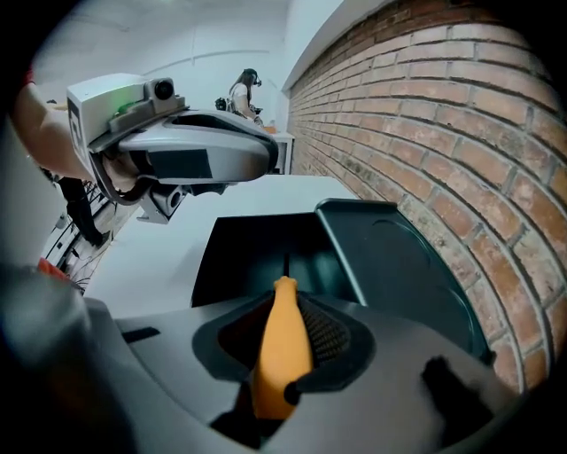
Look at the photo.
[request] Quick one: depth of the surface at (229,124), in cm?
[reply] ~8.1 centimetres
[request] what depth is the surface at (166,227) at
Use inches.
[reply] ~9.7 inches
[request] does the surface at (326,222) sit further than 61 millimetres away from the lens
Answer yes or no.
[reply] Yes
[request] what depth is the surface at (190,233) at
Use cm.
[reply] ~24.0 centimetres
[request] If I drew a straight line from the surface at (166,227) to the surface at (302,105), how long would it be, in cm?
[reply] ~154.8 centimetres
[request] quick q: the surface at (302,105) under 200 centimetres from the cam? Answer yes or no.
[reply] Yes
